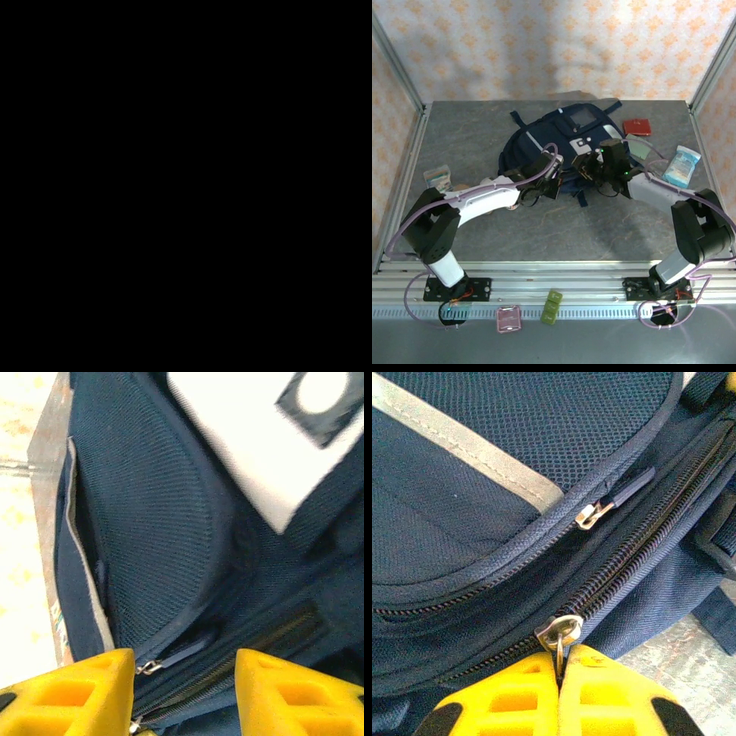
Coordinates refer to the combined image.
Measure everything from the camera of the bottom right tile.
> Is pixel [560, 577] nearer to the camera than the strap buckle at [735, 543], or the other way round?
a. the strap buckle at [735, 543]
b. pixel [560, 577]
b.
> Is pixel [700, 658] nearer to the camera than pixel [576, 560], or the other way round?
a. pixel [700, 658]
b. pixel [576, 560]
b.
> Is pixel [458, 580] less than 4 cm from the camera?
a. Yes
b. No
b.
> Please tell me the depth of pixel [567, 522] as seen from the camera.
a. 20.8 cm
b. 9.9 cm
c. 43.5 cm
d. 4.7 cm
b.
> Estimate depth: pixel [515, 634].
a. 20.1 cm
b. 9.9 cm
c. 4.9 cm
b.
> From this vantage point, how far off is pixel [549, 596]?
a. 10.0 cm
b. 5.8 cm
a.
